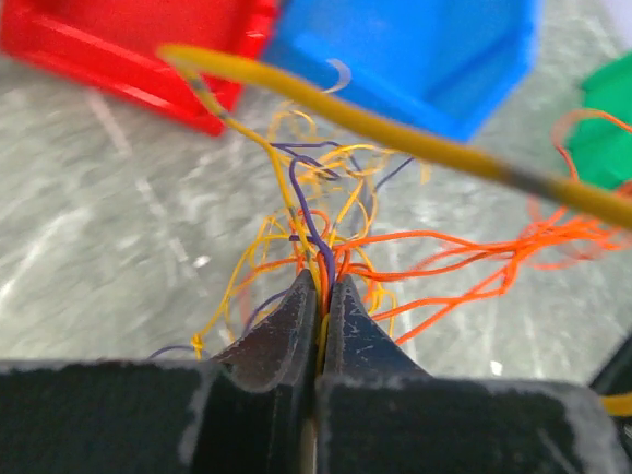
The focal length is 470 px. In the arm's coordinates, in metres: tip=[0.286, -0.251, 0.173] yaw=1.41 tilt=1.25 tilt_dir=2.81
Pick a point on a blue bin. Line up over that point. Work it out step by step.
Blue bin: at (426, 24)
Going straight down, the gripper lands at: (216, 328)
Gap right in the picture ≈ 0.156 m
Gap up in the picture ≈ 0.279 m
Picture right, in the arm's axes = (cos(yaw), sin(yaw)) = (cos(1.41), sin(1.41)) = (0.160, 0.987)
Picture up, in the arm's axes = (-sin(yaw), cos(yaw)) = (-0.987, 0.160)
Move = gap right × picture right + gap up × picture up = 0.156 × (0.160, 0.987) + 0.279 × (-0.987, 0.160) = (-0.250, 0.199) m
New position = tip + move = (0.286, -0.251) + (-0.250, 0.199) = (0.036, -0.052) m
Distance to move = √((-0.250)² + 0.199²) = 0.320 m
Lined up already (within 0.02 m)? 0.320 ≥ 0.02, so no
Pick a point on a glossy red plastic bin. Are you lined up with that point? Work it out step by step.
Glossy red plastic bin: at (91, 13)
Going straight down, the gripper lands at: (216, 328)
Gap right in the picture ≈ -0.099 m
Gap up in the picture ≈ 0.183 m
Picture right, in the arm's axes = (cos(yaw), sin(yaw)) = (cos(1.41), sin(1.41)) = (0.160, 0.987)
Picture up, in the arm's axes = (-sin(yaw), cos(yaw)) = (-0.987, 0.160)
Move = gap right × picture right + gap up × picture up = -0.099 × (0.160, 0.987) + 0.183 × (-0.987, 0.160) = (-0.196, -0.068) m
New position = tip + move = (0.286, -0.251) + (-0.196, -0.068) = (0.090, -0.319) m
Distance to move = √((-0.196)² + (-0.068)²) = 0.207 m
Lined up (within 0.02 m)? 0.207 ≥ 0.02, so no
